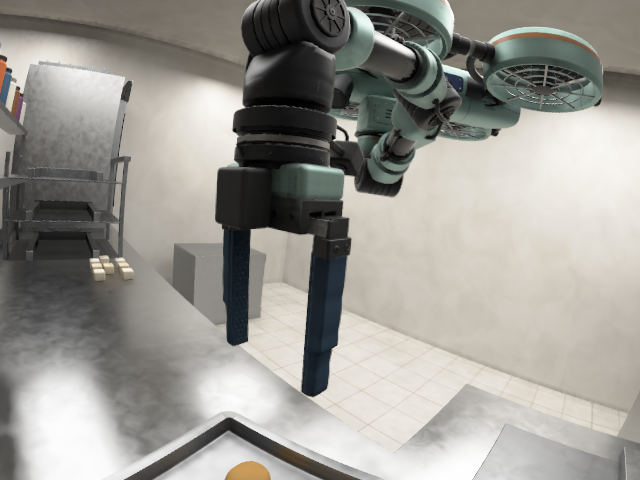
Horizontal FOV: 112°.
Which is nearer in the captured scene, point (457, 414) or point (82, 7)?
point (457, 414)

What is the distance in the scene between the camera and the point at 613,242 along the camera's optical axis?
197.5 centimetres

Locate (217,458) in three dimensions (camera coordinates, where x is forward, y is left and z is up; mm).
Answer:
(472, 183, -390)

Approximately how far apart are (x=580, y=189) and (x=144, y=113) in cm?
441.8

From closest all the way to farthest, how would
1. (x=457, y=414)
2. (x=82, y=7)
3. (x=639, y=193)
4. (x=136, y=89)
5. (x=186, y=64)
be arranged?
(x=457, y=414) → (x=639, y=193) → (x=82, y=7) → (x=136, y=89) → (x=186, y=64)

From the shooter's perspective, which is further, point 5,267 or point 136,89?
point 136,89

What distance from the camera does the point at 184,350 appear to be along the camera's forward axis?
2.754 ft

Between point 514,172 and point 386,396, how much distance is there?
227.7 centimetres

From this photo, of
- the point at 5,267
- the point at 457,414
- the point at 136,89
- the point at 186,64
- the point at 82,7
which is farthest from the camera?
the point at 186,64

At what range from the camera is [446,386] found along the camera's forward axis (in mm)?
2415

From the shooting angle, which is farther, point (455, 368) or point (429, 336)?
point (429, 336)

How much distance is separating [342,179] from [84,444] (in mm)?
632

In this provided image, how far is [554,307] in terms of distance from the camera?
2357mm

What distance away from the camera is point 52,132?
6.267ft

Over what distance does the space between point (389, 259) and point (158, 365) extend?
3163 mm

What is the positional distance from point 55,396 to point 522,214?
3.273 m

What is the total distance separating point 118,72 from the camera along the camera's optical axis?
2.727 meters

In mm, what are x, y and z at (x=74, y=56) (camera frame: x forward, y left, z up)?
(2323, 2548, 1905)

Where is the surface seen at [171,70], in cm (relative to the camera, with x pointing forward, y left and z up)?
(315.0, 171.7, 196.0)

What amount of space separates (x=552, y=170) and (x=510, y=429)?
2674mm

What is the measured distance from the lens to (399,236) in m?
3.559

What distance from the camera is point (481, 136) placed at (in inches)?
37.18

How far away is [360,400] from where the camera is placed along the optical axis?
7.080 feet
